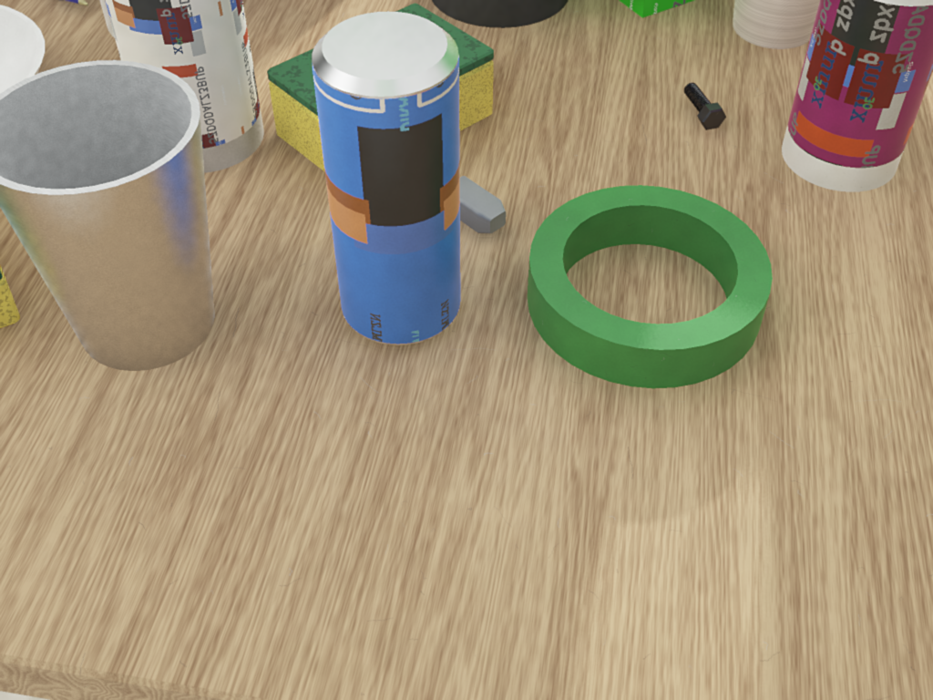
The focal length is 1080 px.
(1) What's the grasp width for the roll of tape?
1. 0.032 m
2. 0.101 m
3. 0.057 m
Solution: 2.
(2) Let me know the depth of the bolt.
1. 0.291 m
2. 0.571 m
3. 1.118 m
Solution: 2.
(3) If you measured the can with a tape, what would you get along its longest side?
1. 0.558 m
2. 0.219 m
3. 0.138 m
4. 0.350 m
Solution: 3.
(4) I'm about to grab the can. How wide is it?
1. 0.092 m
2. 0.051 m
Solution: 2.
